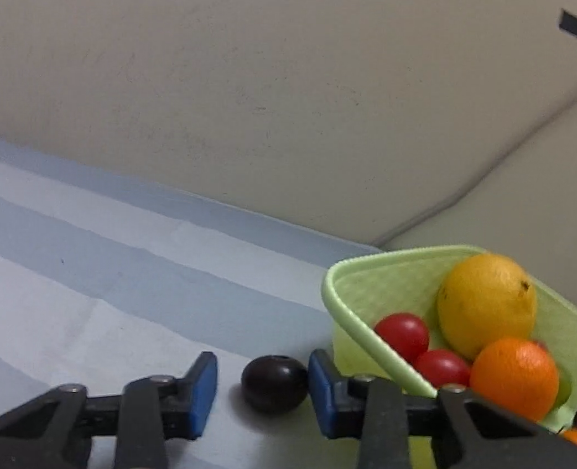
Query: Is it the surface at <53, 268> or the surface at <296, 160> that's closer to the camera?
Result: The surface at <53, 268>
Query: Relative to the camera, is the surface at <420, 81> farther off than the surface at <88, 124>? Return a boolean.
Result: False
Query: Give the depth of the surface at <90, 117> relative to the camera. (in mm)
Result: Approximately 335 millimetres
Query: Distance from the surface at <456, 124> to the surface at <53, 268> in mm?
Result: Approximately 299 millimetres
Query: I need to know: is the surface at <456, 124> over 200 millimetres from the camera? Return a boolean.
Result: True
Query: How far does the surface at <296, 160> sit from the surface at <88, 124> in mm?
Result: Approximately 193 millimetres
